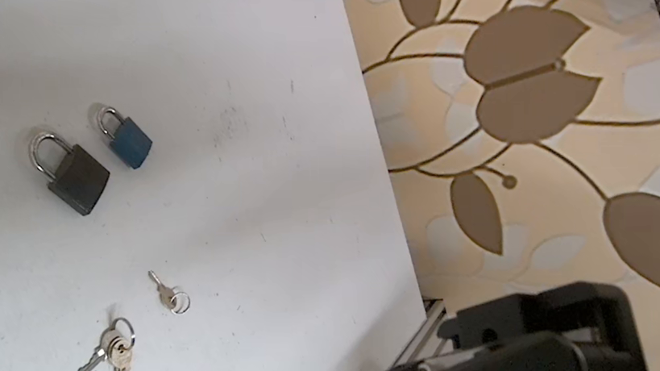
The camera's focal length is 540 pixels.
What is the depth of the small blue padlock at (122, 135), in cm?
34.9
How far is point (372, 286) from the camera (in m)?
0.612
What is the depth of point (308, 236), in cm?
53.0
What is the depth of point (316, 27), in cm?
61.6
